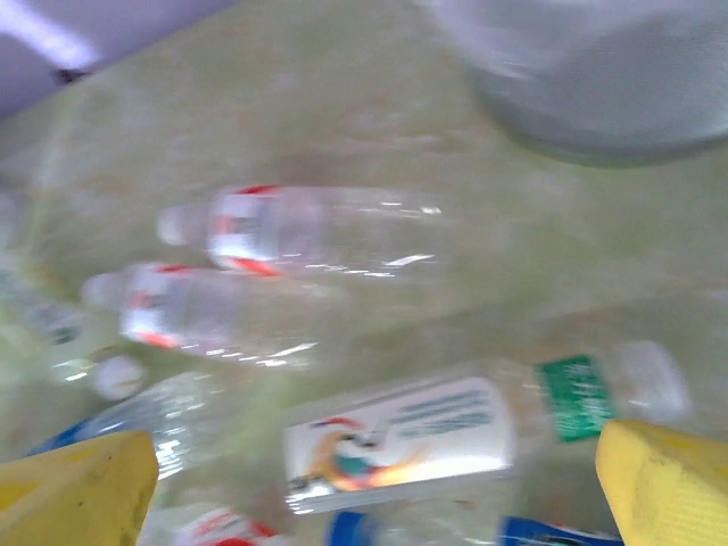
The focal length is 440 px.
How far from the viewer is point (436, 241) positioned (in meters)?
0.305

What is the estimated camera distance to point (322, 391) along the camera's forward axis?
12.30 inches

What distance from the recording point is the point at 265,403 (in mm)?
327

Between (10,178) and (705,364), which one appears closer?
(705,364)

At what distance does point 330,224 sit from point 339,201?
33 mm

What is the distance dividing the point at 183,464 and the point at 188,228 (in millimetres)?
182

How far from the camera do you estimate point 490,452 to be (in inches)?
8.15

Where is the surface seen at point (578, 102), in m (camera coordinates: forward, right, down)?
(0.240, 0.115, -0.093)

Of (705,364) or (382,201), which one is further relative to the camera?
(382,201)

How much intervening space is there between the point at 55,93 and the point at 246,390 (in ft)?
1.484

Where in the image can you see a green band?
(576, 398)

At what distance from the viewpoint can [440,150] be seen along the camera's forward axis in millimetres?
318

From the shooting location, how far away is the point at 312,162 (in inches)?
14.11

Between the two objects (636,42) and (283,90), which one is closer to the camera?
(636,42)

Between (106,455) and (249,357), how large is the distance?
0.247 meters

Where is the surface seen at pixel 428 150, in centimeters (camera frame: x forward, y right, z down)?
(32.1, 4.4, -8.9)

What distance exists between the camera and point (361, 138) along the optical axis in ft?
1.134

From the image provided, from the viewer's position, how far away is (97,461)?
7.6 cm
